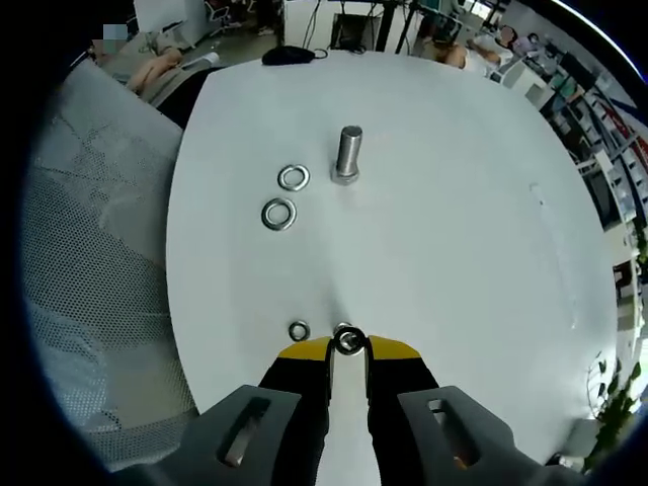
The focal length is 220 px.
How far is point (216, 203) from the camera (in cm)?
21.1
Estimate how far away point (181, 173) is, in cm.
22.1
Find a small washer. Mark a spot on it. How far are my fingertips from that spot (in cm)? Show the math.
Where the fingertips would meet: at (357, 330), depth ≈ 12.8 cm
Small washer: at (294, 187), depth ≈ 22.3 cm
Ahead = object depth - fingertip depth = 22.3 - 12.8 = 9.5 cm
Right of the fingertips ≈ -6.0 cm
Down from the fingertips ≈ -11.5 cm
Total distance = √(ahead² + right² + down²) = √(9.5² + (-6.0)² + (-11.5)²) = 16.1 cm
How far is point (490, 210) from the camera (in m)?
0.24
